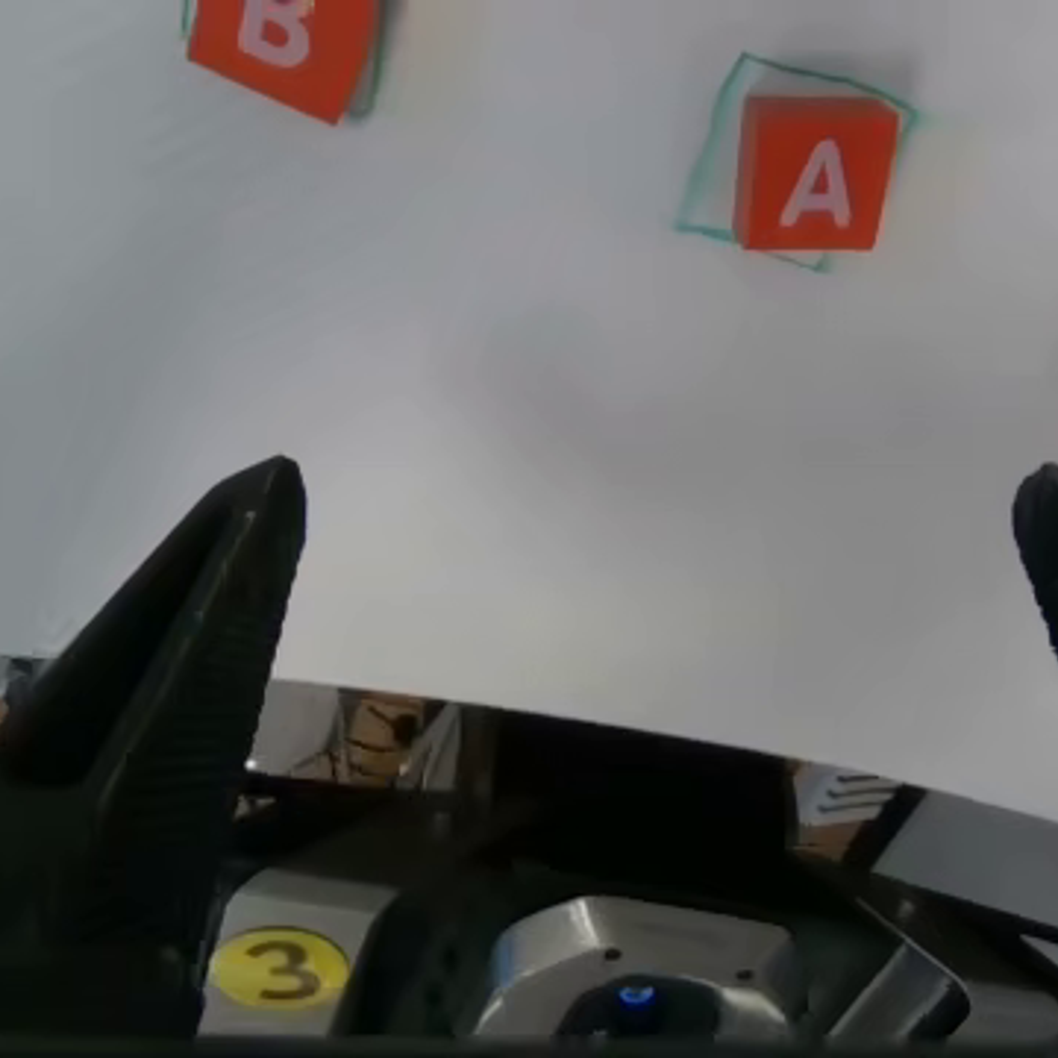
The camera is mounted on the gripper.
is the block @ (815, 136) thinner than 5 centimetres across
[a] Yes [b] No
a
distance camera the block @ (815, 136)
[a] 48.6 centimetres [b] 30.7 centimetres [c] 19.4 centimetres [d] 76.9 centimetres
c
